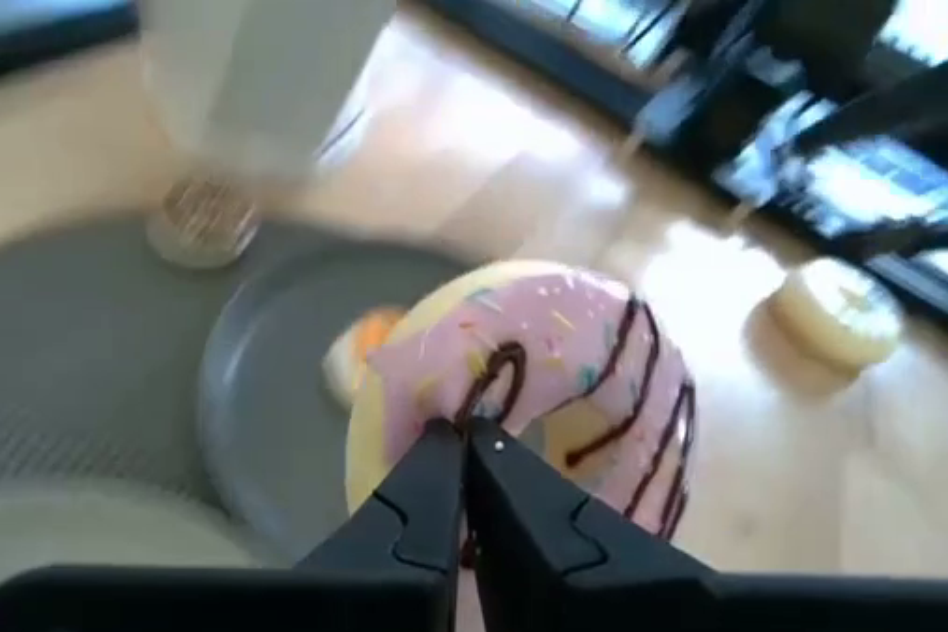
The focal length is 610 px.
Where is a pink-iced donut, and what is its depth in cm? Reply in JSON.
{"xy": [608, 376], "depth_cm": 11.8}
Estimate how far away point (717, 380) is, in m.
0.375
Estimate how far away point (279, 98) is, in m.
0.310
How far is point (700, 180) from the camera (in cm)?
51.2
